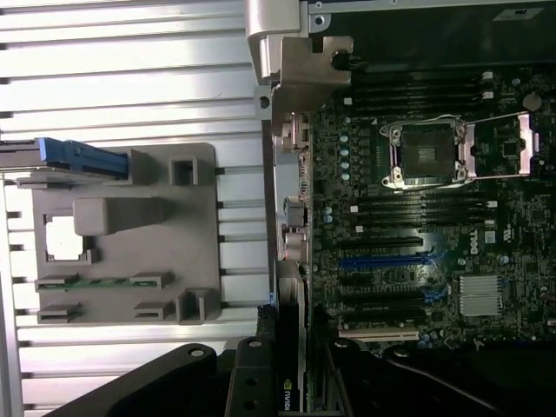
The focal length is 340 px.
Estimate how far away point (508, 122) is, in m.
0.370
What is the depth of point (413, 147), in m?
0.373
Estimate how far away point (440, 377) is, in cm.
8.7
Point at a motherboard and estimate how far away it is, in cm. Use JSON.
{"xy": [431, 167], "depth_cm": 37.3}
